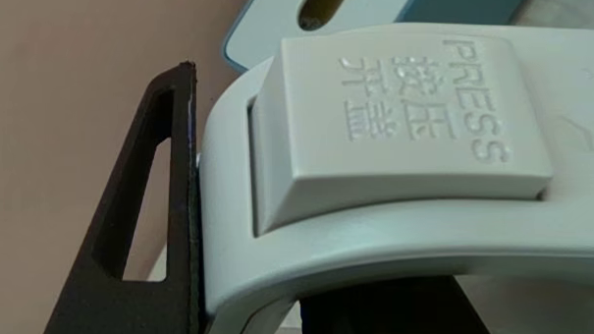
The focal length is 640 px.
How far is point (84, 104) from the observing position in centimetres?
43.6

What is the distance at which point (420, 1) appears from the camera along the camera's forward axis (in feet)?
1.16

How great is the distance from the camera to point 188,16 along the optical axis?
441 millimetres

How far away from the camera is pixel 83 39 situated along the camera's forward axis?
1.336 feet

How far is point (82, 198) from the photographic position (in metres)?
0.48

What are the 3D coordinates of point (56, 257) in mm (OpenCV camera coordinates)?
(-195, 74, 502)

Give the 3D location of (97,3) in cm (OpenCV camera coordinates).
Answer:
(-12.9, -10.7, 39.8)

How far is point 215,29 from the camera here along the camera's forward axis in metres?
0.46

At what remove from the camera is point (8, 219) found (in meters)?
0.46

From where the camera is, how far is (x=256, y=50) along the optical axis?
0.42 meters

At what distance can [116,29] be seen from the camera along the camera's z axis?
1.364 feet

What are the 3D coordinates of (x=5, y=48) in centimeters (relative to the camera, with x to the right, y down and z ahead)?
(-18.4, -7.5, 37.9)
